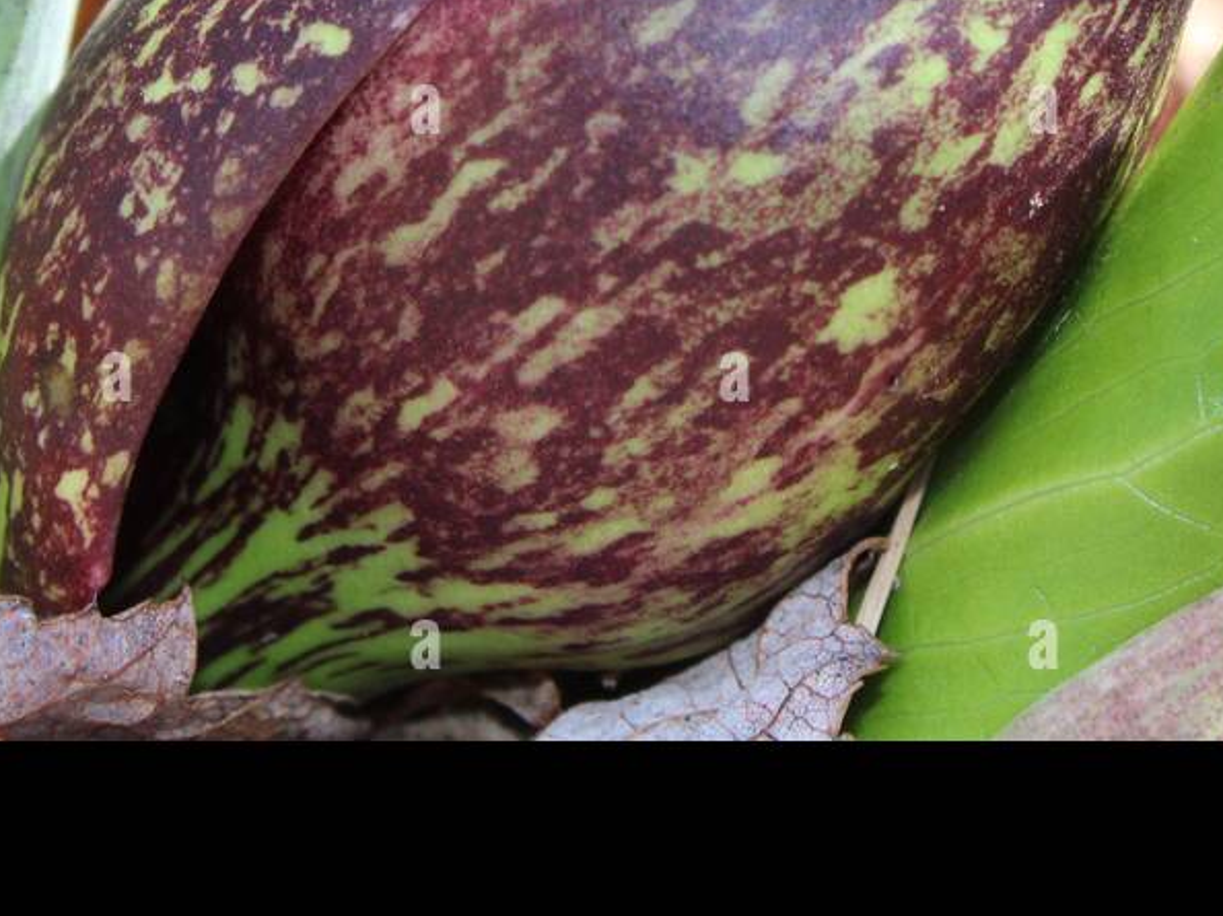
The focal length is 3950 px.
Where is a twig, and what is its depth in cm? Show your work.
Location: (894, 556)
Endpoints: (863, 630), (927, 460)
Apparent span = √((927 - 863)² + (630 - 460)²) = 182 px
Actual span ≈ 1.2 cm
Depth = focal length · actual span / apparent span = 3950 · 1.2 / 182 = 26.0 cm
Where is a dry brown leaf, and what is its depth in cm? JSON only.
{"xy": [66, 676], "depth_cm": 25.7}
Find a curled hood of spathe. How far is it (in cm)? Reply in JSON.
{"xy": [682, 89], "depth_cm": 24.3}
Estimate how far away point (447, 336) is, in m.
0.25
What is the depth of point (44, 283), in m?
0.26
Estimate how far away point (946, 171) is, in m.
0.25
